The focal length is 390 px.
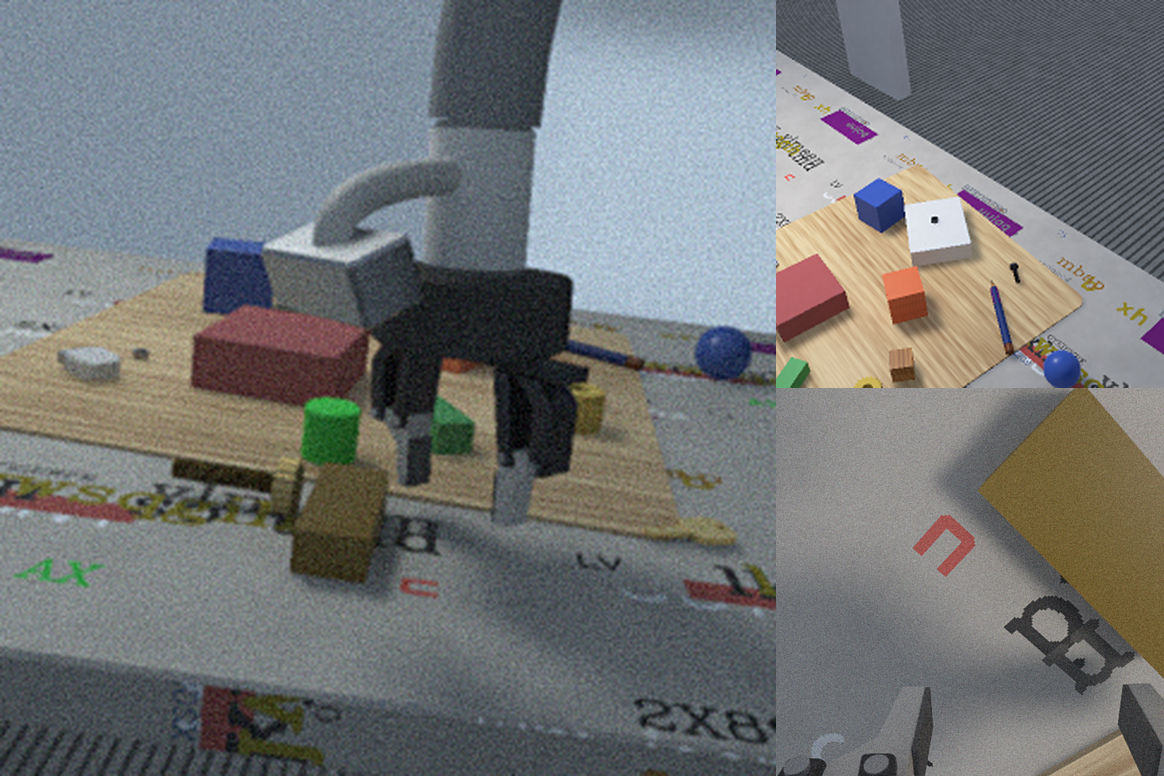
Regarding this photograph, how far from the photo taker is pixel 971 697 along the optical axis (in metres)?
0.127

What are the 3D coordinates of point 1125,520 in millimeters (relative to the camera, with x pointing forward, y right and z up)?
(83, 33, 13)

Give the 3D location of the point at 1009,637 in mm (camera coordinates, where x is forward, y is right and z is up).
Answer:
(117, 12, -17)

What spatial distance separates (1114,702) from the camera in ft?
0.396

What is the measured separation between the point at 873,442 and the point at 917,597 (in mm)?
44

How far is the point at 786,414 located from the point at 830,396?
13 millimetres

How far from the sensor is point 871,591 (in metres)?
0.117

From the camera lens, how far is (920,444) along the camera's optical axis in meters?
0.100

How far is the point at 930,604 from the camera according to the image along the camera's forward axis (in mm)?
116

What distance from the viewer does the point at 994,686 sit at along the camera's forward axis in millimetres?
124

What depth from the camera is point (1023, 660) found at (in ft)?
0.391

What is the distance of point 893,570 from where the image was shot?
0.114 metres

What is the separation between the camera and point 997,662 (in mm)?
121

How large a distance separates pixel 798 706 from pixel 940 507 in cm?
8.7

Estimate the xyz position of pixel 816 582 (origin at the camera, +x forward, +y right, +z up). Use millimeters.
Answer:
(118, -46, 0)
